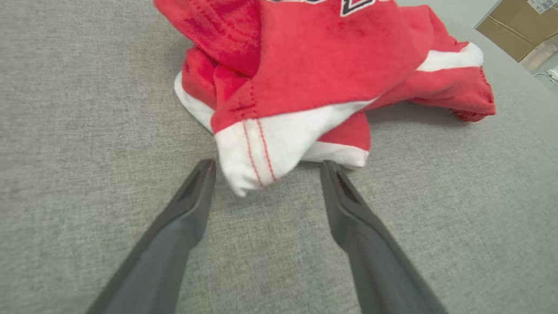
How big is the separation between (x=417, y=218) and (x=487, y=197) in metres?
0.075

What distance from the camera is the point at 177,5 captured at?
0.362 feet

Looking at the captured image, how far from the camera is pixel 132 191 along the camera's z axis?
0.333ft

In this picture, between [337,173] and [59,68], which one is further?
[59,68]

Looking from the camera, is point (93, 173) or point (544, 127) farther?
point (544, 127)

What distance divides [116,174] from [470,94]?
22.1 cm

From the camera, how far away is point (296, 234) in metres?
0.118

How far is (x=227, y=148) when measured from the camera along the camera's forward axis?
8.9 cm

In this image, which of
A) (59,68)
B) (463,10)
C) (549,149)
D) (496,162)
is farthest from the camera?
(463,10)

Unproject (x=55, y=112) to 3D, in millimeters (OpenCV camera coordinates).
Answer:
(-99, -20, 107)

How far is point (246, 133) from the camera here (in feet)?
0.295

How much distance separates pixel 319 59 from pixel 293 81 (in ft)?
0.055

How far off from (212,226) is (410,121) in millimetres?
164

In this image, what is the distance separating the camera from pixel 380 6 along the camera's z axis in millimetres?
115

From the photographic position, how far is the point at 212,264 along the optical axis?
9.9cm

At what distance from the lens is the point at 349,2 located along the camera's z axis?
0.114 meters

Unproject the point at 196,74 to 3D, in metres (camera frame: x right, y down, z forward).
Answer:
(-0.038, -0.038, 0.118)

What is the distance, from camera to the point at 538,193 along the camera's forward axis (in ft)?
0.718

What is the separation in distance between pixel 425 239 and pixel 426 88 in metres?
0.082

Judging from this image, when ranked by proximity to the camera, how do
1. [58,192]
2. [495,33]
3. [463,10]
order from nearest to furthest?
[58,192] < [463,10] < [495,33]

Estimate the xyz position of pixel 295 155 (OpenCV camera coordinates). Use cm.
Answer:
(0.6, -0.1, 9.3)

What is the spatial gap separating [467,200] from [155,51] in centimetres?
21.6
